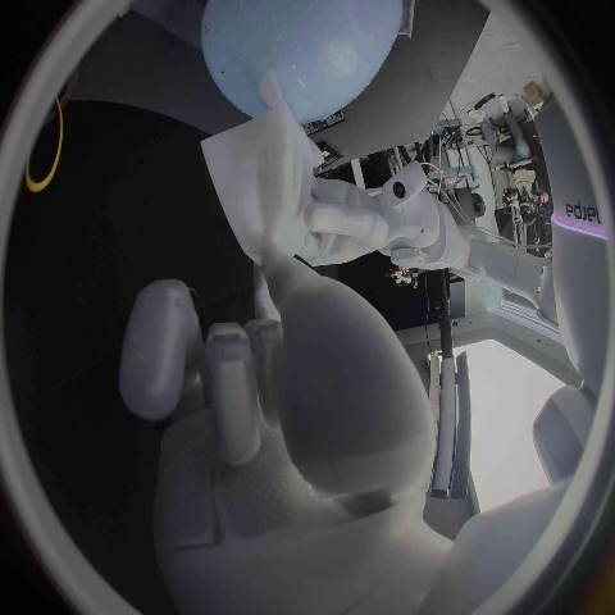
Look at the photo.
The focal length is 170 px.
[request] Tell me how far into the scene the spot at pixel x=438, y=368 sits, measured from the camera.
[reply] about 18.0 inches
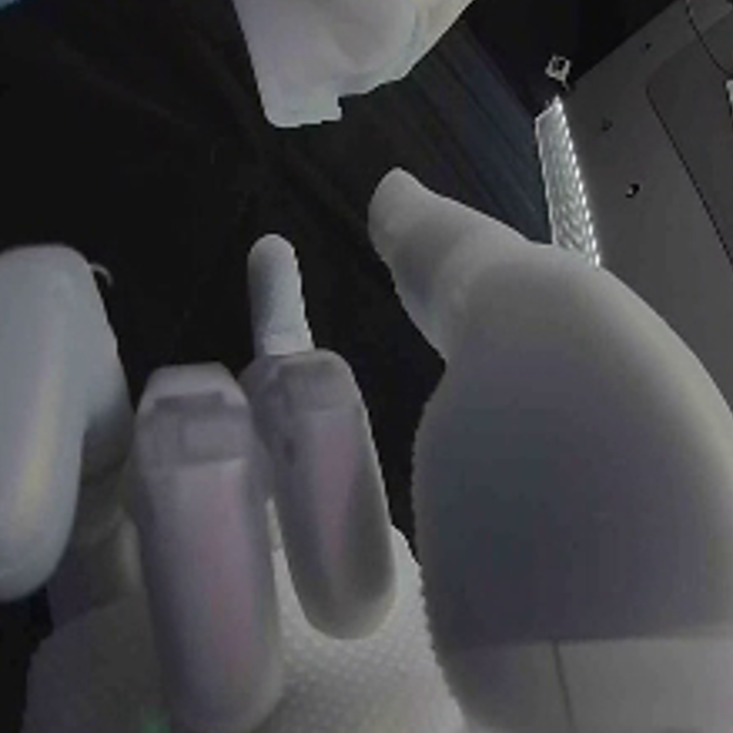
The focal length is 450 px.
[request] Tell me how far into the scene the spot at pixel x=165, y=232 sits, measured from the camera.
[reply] about 25.9 inches
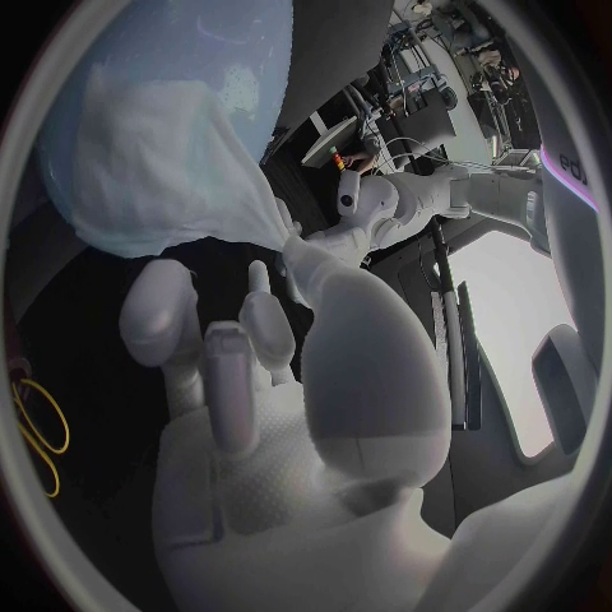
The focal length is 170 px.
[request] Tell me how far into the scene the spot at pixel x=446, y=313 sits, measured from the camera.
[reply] about 17.5 inches
